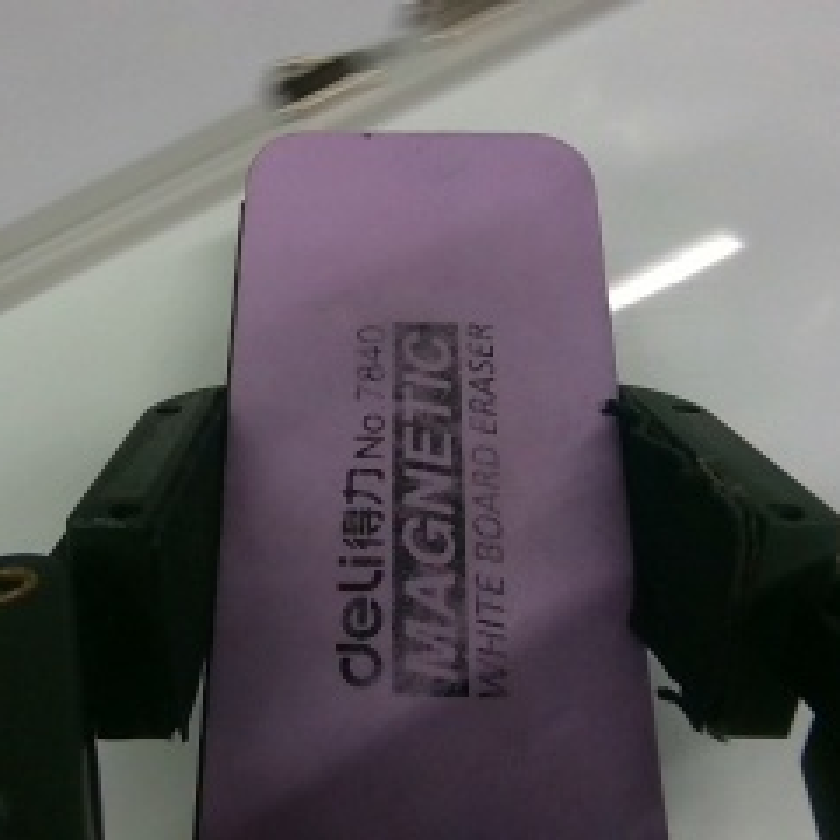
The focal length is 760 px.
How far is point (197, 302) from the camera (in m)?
0.141
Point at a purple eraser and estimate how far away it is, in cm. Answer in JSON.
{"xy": [432, 684], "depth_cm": 7.8}
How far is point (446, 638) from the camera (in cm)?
7.9
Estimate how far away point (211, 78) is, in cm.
16.6
